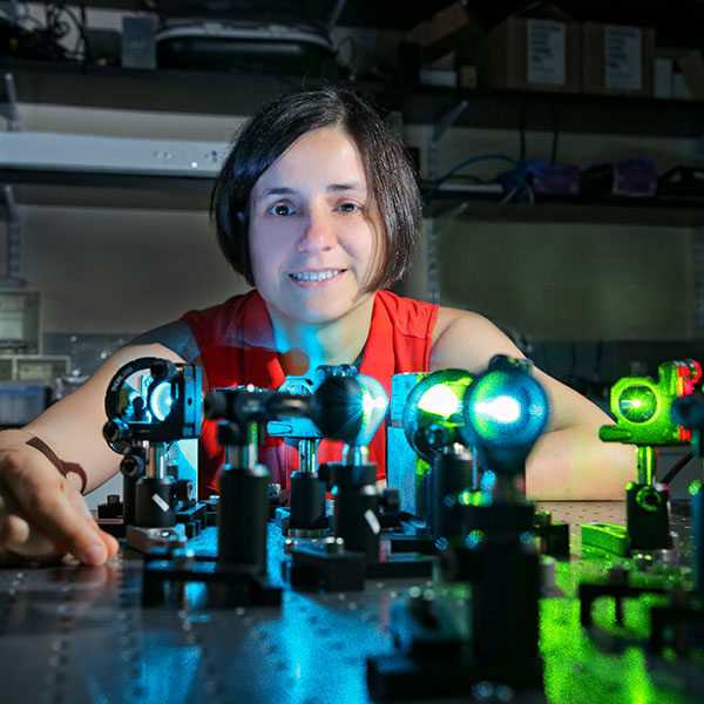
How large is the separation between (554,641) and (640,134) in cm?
312

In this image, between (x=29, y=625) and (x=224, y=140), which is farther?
(x=224, y=140)

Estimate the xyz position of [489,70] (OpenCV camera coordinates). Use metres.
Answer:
(0.48, -0.98, 2.89)

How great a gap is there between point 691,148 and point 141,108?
2160 mm

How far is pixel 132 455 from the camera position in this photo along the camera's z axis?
944mm

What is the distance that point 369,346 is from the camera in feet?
5.27

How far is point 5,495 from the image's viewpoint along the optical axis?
2.76ft

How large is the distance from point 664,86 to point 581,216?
0.64 meters

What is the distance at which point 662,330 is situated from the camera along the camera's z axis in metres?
3.35

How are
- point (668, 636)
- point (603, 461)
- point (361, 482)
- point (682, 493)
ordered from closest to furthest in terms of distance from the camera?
point (668, 636) < point (361, 482) < point (603, 461) < point (682, 493)

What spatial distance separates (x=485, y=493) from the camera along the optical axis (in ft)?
2.73

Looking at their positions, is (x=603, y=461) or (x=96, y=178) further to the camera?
(x=96, y=178)

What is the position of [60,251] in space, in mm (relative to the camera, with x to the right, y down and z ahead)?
(-1026, -353, 2912)

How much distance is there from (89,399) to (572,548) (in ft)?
2.60

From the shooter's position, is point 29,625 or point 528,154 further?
point 528,154

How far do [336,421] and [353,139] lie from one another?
894 millimetres

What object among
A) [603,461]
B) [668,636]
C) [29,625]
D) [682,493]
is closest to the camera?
[668,636]

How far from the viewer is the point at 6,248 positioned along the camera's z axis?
2.87 metres

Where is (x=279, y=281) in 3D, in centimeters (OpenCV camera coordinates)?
(-13, -13, 151)

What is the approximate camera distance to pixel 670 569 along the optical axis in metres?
0.76

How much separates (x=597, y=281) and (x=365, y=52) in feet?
4.17

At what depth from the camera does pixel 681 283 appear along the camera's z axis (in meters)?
3.38

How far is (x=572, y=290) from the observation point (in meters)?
3.28
